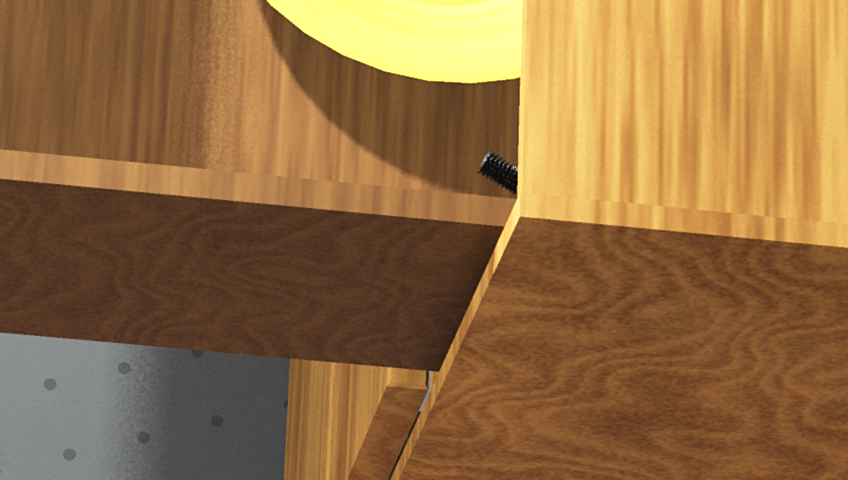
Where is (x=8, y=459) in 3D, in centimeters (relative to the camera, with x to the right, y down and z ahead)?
(-14.7, 7.8, 128.7)

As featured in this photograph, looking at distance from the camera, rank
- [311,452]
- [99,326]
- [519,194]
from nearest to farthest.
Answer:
[519,194], [99,326], [311,452]

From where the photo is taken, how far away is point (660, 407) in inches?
39.76

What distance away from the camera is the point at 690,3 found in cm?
92.5

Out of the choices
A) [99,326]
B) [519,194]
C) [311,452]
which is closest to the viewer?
[519,194]

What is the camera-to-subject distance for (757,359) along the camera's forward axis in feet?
3.197

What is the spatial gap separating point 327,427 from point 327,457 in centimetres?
1.1

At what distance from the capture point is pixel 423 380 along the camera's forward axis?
3.378ft

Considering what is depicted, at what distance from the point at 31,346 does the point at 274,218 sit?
1.289 ft

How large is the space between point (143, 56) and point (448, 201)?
15.0 centimetres

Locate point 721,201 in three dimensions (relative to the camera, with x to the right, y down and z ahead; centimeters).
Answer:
(7.4, -1.0, 90.4)

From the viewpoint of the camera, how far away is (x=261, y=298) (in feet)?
3.206

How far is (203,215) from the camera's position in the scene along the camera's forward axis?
0.928 meters

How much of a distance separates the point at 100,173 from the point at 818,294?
0.186 metres

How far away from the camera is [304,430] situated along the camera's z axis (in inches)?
48.72

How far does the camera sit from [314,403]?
3.983ft

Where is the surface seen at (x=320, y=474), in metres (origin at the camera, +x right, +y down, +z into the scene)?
(-0.033, 0.076, 1.176)

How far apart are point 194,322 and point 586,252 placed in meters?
0.134

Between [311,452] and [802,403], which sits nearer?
[802,403]

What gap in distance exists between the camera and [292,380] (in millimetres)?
1294

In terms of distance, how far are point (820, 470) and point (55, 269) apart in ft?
0.779

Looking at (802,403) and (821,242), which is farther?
(802,403)

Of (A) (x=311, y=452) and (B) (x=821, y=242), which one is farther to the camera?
(A) (x=311, y=452)
